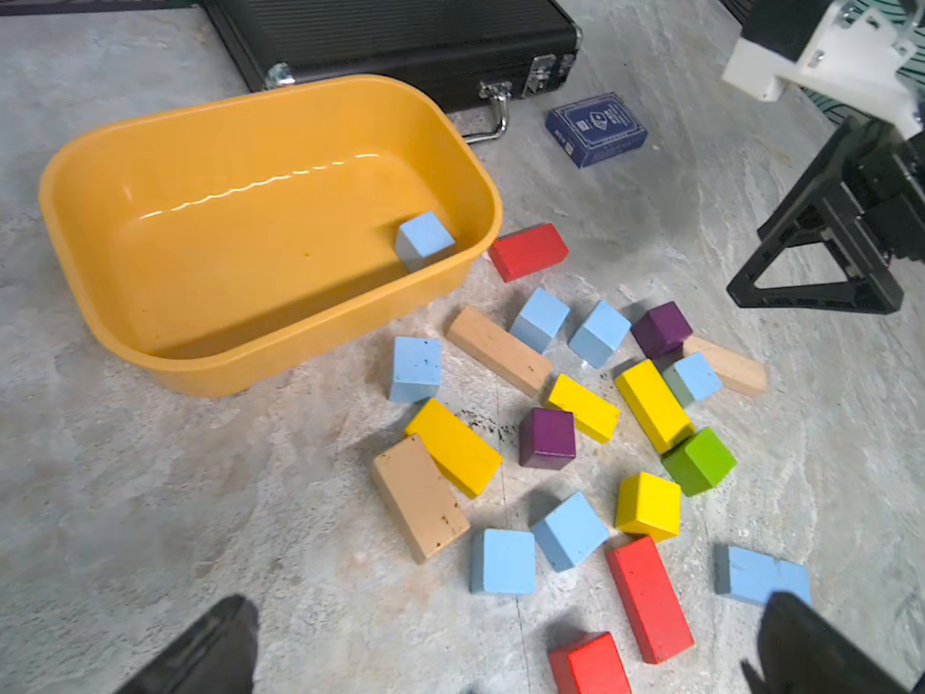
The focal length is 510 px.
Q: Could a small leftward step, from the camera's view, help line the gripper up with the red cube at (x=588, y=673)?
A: no
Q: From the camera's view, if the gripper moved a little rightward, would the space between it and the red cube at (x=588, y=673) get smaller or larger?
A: smaller
